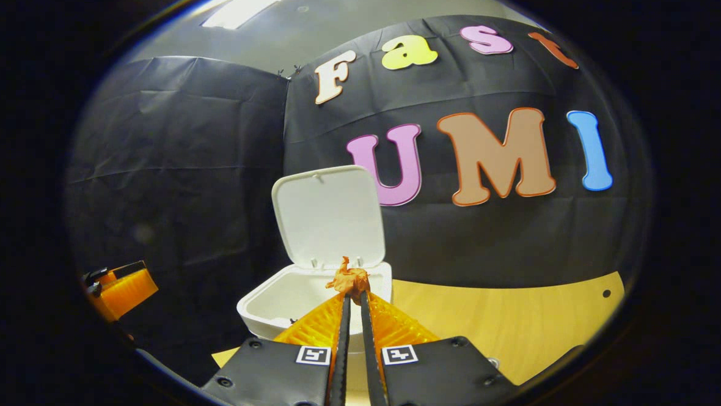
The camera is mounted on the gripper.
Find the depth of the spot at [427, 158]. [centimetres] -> 62.8 centimetres.
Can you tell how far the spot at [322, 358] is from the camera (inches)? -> 2.2 inches.
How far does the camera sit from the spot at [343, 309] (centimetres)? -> 11.2 centimetres.
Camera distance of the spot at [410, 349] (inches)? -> 2.4 inches.
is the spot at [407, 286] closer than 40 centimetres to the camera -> No.
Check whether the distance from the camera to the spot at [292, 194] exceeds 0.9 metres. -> No.
